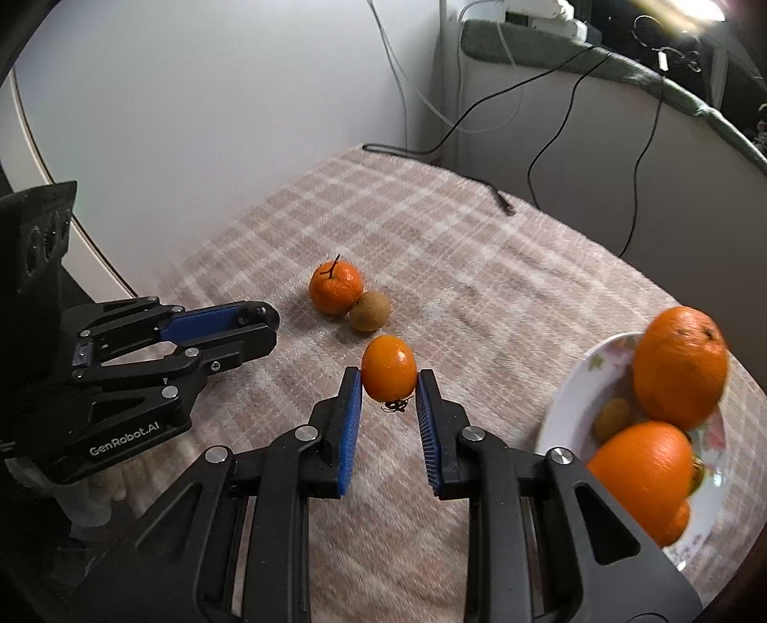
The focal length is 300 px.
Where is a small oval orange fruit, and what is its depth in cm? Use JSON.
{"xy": [389, 373], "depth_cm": 11.5}
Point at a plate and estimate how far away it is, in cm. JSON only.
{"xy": [600, 377], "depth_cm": 13.9}
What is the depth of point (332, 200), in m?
0.299
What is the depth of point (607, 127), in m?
0.305
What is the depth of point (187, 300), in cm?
23.1
